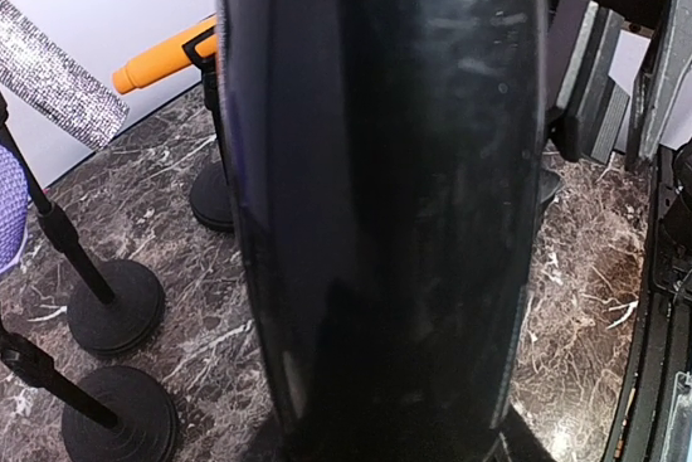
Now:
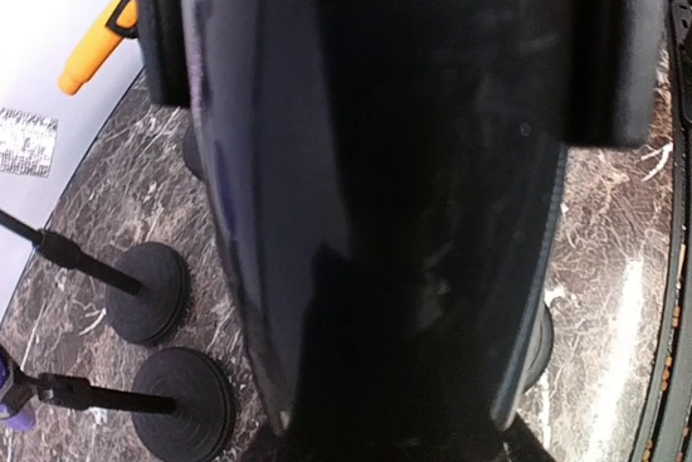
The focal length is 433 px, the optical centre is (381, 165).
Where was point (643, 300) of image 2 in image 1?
[592, 429]
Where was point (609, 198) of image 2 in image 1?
[575, 337]
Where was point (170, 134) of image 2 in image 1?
[180, 171]
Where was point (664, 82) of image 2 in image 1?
[640, 249]
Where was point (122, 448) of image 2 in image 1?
[37, 447]
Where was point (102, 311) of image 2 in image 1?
[61, 308]
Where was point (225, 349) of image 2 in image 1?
[183, 385]
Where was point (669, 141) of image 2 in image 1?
[635, 299]
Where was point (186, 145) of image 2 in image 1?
[196, 187]
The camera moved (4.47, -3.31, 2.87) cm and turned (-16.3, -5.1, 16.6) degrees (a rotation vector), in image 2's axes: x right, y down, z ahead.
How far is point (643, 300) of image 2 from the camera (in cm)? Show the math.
In image 1: (592, 429)
Lens distortion: too large to triangulate
Depth by eye ≈ 29.4 cm
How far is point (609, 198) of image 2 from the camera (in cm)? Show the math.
In image 1: (575, 337)
Lens distortion: too large to triangulate
Depth by eye ≈ 34.5 cm
